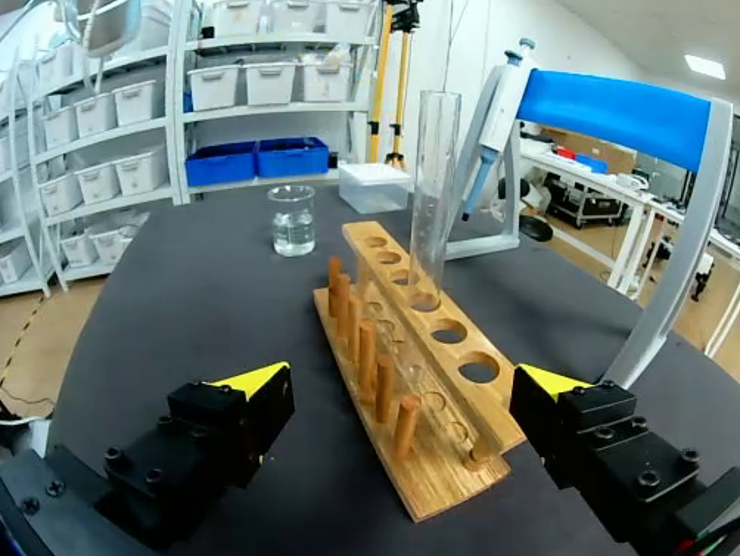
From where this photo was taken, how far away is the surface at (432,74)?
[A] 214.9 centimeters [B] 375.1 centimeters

A

